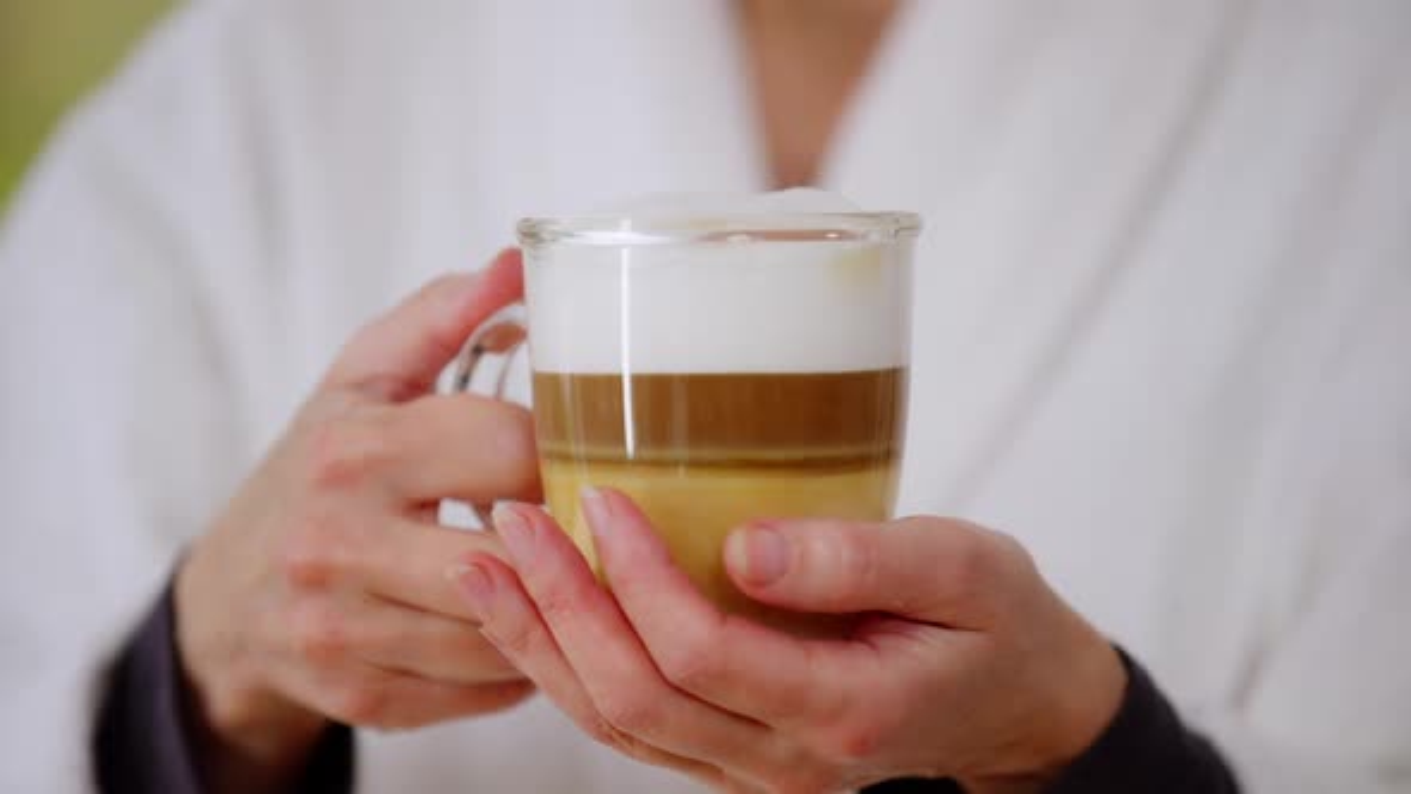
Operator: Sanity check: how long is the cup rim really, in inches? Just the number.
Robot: 3.3
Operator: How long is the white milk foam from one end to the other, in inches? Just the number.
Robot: 3.2
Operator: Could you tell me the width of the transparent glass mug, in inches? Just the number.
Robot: 3.7
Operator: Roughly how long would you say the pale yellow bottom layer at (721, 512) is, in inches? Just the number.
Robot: 2.8
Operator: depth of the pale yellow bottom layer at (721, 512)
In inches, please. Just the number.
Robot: 17.6
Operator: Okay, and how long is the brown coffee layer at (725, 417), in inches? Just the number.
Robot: 3.1
